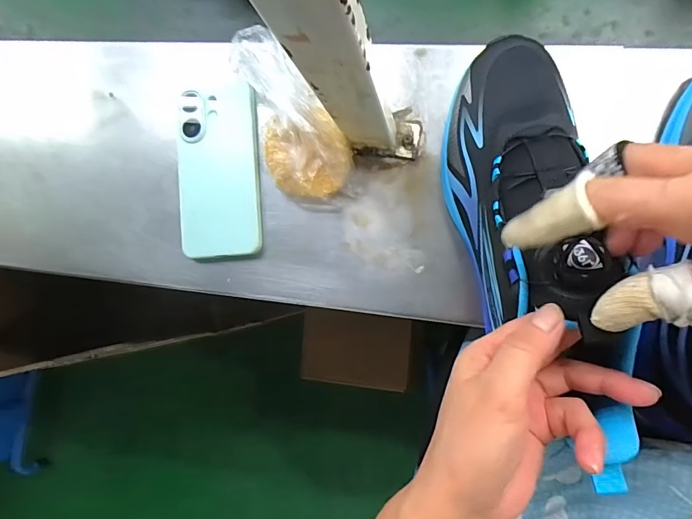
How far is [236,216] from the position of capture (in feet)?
1.298

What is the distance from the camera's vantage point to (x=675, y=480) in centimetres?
23.5

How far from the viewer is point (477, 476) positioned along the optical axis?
19.3 centimetres

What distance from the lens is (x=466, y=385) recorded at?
21.5 cm

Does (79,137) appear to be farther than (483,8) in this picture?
Yes

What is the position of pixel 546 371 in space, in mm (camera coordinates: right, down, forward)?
(117, 65, 242)

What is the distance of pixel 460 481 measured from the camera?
196 mm

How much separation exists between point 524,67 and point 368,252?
7.33 inches

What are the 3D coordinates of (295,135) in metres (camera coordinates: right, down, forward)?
(-0.041, -0.101, 0.348)

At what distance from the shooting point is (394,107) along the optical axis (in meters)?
0.371

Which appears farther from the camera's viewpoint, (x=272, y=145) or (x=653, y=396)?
(x=272, y=145)

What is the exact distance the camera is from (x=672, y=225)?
162mm

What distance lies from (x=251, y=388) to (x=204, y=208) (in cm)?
94.4

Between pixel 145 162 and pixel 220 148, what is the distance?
0.280 ft

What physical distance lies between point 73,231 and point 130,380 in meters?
0.854

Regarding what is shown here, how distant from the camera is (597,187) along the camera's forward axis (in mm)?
179

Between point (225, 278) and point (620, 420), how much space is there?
32.6 cm

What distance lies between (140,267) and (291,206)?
0.551 ft

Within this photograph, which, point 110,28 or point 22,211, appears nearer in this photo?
point 22,211

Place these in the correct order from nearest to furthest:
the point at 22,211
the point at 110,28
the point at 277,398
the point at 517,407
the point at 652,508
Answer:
the point at 517,407
the point at 652,508
the point at 22,211
the point at 110,28
the point at 277,398

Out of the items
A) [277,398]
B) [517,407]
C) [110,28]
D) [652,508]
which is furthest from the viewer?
[277,398]

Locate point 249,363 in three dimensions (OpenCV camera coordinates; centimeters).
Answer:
(-27.2, 29.4, 121.6)

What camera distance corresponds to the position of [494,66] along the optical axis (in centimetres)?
30.1
